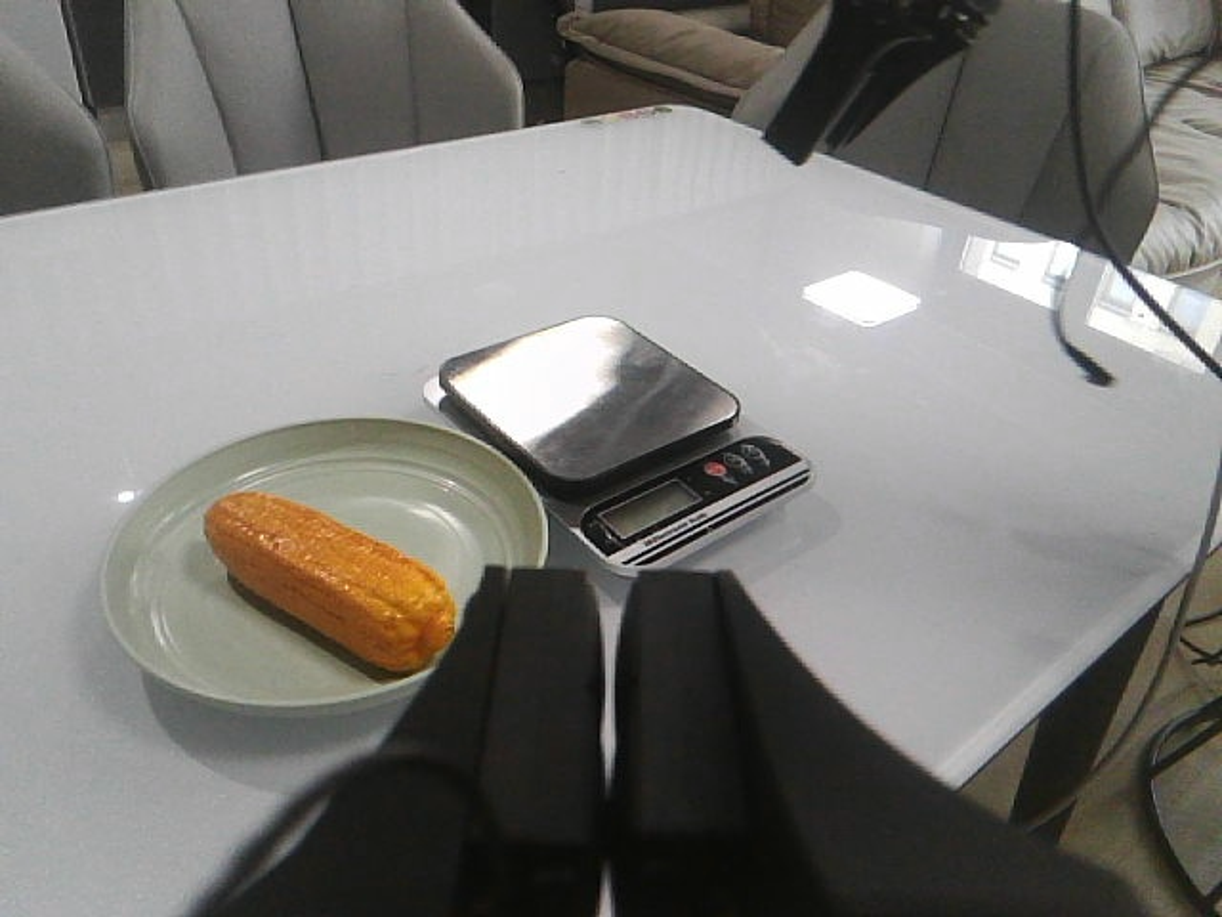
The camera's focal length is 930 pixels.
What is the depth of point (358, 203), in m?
0.87
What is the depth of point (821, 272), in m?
0.80
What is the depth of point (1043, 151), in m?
1.10
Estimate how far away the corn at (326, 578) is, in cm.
39.0
